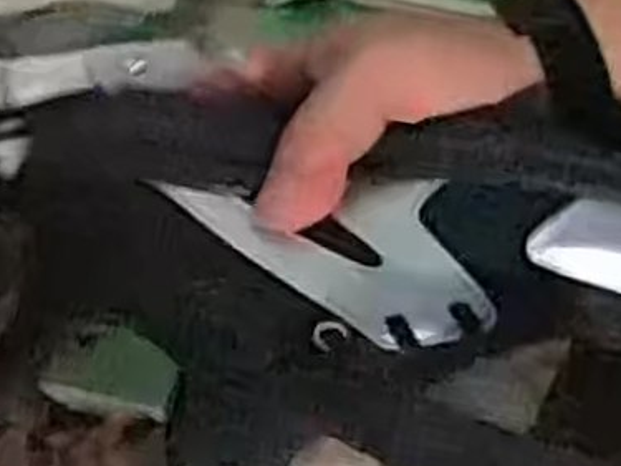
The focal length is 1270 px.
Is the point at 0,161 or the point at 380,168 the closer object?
the point at 380,168

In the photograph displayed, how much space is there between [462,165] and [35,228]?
1.799 feet

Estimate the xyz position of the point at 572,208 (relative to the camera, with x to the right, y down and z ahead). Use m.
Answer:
(0.080, -0.008, 0.404)

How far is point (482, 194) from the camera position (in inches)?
16.13

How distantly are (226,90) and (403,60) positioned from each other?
6.8 centimetres

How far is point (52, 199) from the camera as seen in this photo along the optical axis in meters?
0.898

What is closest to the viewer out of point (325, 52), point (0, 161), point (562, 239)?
point (562, 239)

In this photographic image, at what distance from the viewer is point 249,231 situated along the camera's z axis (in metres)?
0.415

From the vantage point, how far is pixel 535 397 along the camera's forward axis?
436 mm

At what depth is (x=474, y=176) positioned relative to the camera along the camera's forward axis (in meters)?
0.412

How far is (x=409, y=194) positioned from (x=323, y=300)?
4.4cm

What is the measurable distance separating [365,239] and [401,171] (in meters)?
0.025

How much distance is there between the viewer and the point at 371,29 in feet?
1.483

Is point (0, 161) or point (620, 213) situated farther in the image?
point (0, 161)

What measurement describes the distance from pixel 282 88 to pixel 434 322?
0.106 metres

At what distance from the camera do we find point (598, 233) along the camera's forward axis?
404 millimetres

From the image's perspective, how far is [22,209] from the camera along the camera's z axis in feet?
2.941

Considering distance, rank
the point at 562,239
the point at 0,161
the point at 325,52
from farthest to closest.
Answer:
the point at 0,161 → the point at 325,52 → the point at 562,239

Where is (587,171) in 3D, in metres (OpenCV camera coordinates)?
(0.086, -0.020, 0.411)

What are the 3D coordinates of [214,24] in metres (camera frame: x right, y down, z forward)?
(-0.121, -0.265, 1.600)

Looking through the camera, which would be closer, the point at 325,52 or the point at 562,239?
the point at 562,239

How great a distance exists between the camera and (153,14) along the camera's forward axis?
1544mm

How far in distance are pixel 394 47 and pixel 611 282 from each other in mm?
102
